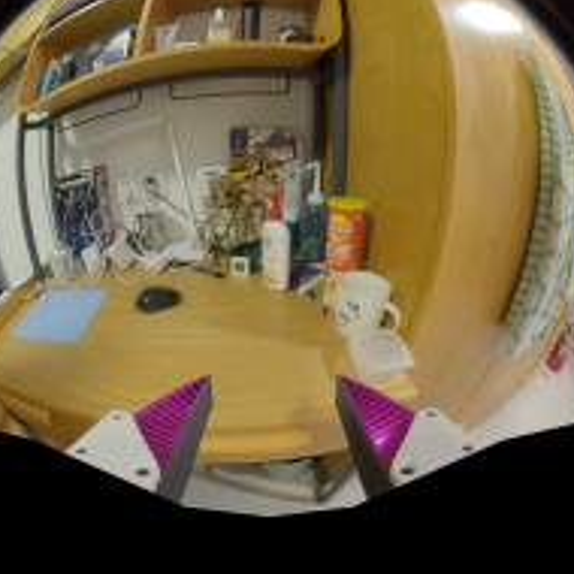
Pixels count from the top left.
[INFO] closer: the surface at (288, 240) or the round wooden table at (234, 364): The round wooden table at (234, 364).
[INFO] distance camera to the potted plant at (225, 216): 67 centimetres.
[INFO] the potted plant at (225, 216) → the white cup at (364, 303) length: 45 centimetres.
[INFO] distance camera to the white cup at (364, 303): 40 centimetres.
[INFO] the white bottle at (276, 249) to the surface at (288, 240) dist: 3 centimetres.
